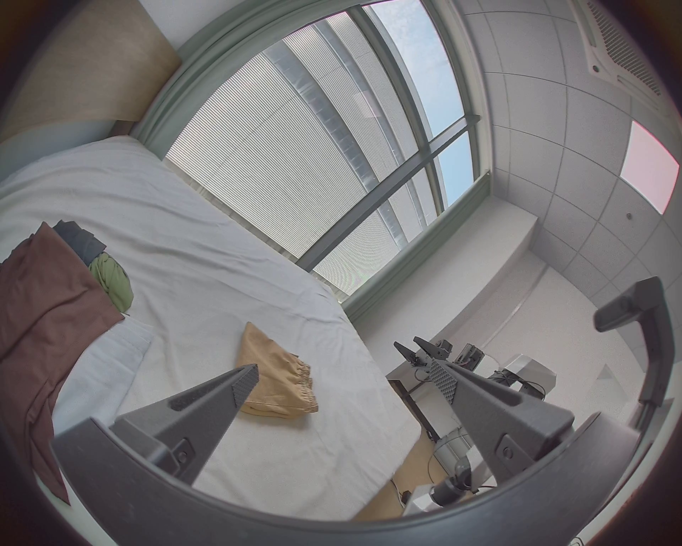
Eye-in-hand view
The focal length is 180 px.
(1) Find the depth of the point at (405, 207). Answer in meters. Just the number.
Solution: 1.787
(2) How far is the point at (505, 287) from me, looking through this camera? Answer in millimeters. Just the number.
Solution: 2116
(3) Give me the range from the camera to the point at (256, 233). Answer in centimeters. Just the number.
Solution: 131.4
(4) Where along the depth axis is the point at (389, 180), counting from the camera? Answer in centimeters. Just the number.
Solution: 155.0
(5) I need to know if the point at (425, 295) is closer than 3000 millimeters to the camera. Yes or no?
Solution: yes
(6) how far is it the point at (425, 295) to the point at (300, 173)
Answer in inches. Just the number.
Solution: 72.2
